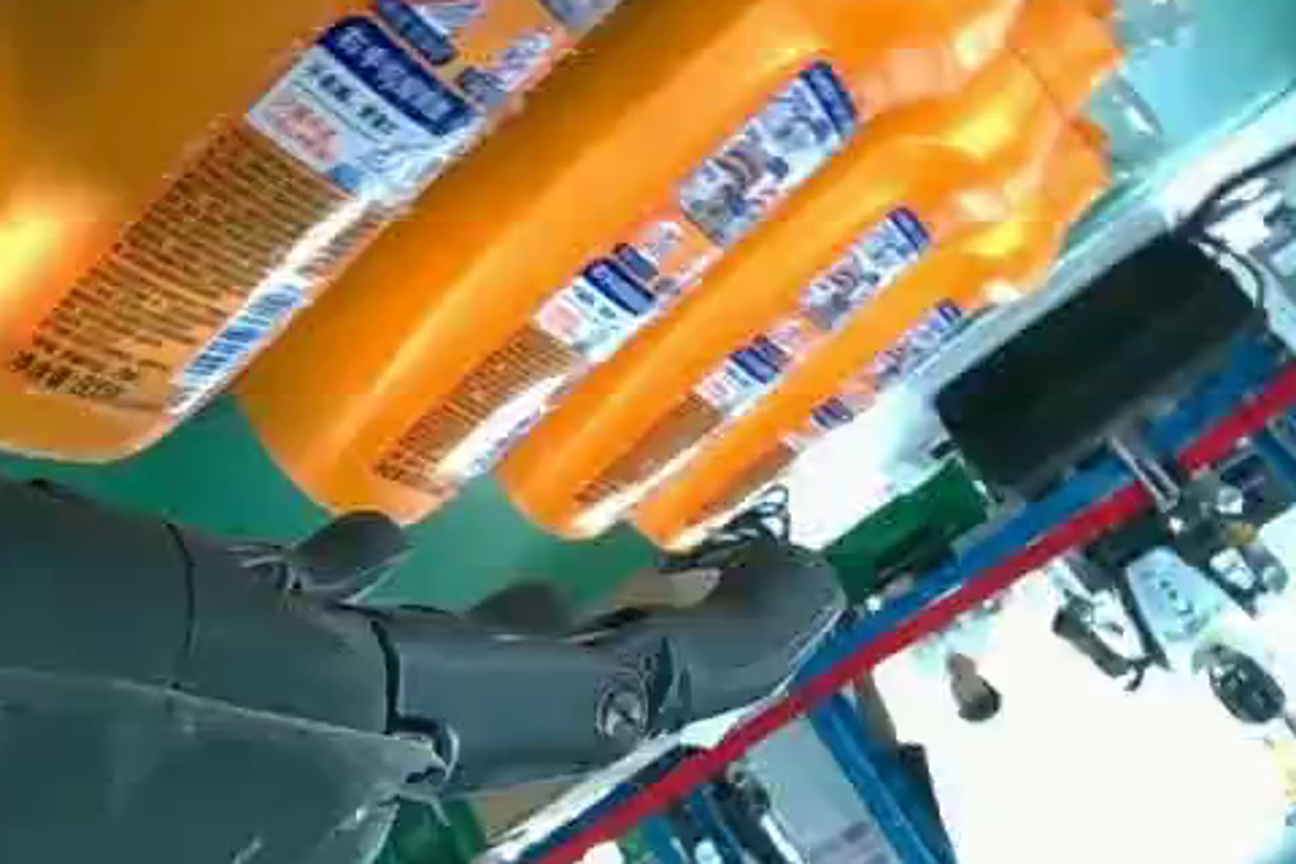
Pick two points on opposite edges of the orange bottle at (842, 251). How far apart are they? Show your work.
Real size ≈ 25.8 cm
Edge pixels: (524, 512), (1110, 34)
Apparent size = √((1110 - 524)² + (512 - 34)²) = 756 px
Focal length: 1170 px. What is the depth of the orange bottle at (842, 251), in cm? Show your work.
Distance from the camera = focal length · real size / apparent size = 1170 · 25.8 / 756 = 39.9 cm
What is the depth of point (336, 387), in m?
0.30
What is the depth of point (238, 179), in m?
0.20
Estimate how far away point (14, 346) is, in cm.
19.8
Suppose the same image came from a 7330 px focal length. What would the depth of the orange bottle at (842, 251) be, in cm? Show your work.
Distance from the camera = focal length · real size / apparent size = 7330 · 25.8 / 756 = 250.2 cm
